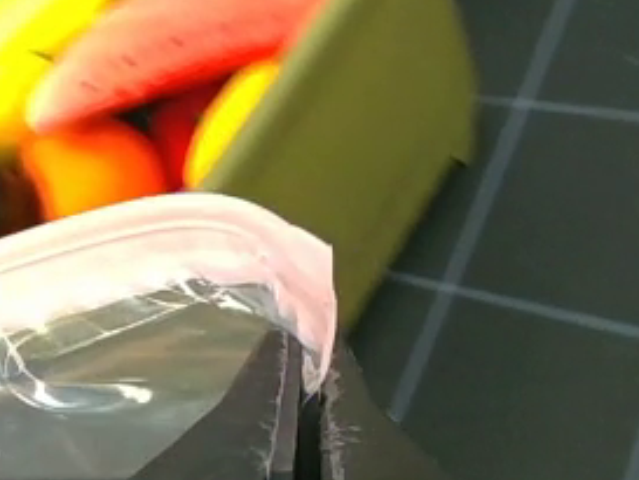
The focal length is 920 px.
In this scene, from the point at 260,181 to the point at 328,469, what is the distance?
0.22 metres

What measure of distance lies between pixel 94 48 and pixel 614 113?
244mm

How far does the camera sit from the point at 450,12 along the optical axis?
1.269 feet

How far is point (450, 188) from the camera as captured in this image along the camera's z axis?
0.46m

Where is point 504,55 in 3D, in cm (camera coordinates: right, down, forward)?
(9.8, -9.8, 48.5)

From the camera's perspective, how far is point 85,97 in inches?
14.11

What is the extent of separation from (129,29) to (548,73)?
0.22 meters

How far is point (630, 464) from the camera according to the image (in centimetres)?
35.7

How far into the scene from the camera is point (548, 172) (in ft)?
1.44

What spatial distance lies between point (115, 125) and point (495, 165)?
0.18 metres

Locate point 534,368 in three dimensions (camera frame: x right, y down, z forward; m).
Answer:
(0.092, 0.055, 0.392)

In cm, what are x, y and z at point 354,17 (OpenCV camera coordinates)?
(1.2, -7.6, 31.3)

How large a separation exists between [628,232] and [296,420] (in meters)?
0.33

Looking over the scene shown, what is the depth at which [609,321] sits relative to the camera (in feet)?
1.28

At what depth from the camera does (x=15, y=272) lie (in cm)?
15.9

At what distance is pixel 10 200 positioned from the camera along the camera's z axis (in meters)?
0.36

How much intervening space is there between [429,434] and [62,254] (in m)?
0.27

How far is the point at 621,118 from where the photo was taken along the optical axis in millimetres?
438
